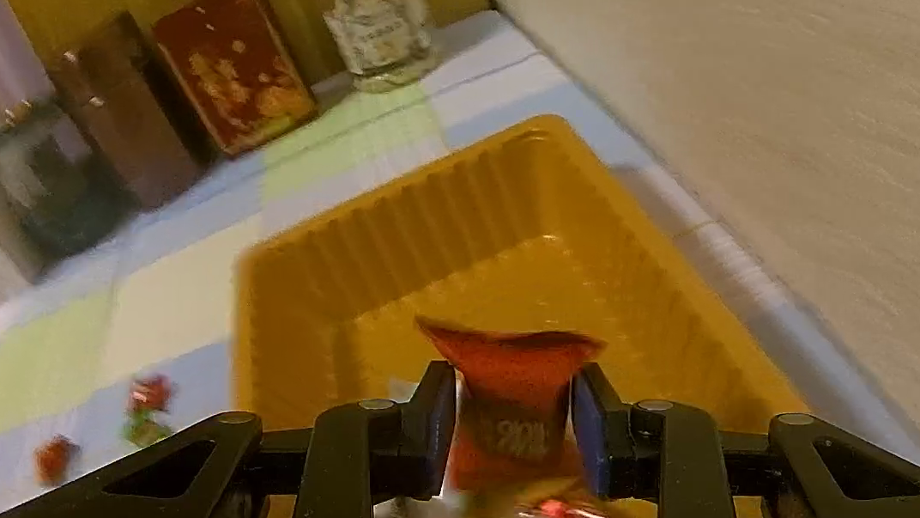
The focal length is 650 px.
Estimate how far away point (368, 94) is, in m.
0.630
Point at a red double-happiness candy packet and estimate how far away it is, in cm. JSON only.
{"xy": [516, 379], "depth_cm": 13.1}
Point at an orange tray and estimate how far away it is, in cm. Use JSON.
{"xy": [516, 231], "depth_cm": 39.2}
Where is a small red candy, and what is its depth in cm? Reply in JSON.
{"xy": [53, 456], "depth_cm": 35.5}
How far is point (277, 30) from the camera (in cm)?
57.6
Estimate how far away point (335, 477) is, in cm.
7.4
